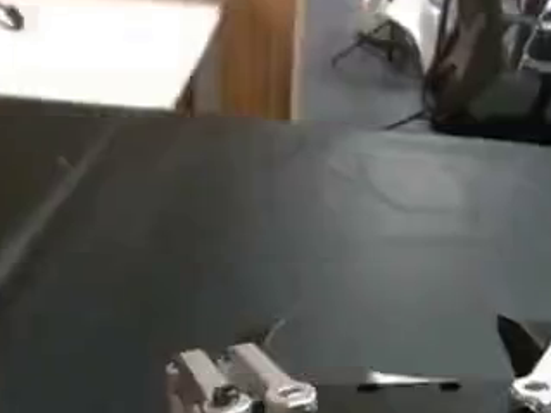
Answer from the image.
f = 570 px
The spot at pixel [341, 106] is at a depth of 111.7 in.
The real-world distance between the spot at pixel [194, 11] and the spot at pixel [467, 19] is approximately 39.3 in.
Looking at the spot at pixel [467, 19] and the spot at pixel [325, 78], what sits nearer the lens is the spot at pixel [467, 19].
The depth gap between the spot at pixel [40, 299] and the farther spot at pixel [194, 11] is 23.3 in.
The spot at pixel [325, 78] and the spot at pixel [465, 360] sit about 117.7 in from each other.
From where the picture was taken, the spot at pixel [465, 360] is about 11.9 in away.
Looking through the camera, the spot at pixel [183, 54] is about 29.7 in away.
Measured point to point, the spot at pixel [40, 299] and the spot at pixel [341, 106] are 102.4 in apart.
